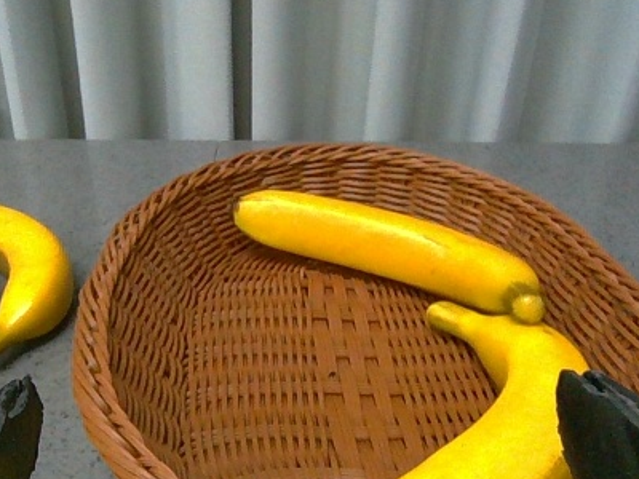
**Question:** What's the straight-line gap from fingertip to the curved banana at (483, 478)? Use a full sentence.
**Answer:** Measured at the fingertips, my distance to the curved banana at (483, 478) is 15.1 centimeters.

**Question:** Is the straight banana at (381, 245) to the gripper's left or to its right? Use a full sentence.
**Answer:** From the hand's current position, the straight banana at (381, 245) is to the right.

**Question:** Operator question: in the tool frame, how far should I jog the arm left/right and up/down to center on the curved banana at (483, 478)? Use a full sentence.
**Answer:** Aligning the claw with the curved banana at (483, 478) in the gripper's own frame takes 7.9 centimeters right and 10.6 centimeters down.

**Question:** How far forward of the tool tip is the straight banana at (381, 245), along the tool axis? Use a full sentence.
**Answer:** In the pointing direction, the distance still to close between the jaws and the straight banana at (381, 245) is 25.0 centimeters.

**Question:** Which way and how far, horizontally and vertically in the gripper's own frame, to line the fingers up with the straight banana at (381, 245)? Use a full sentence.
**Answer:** To center the straight banana at (381, 245) on the tool axis, the gripper moves 8.1 centimeters right and 11.4 centimeters down.

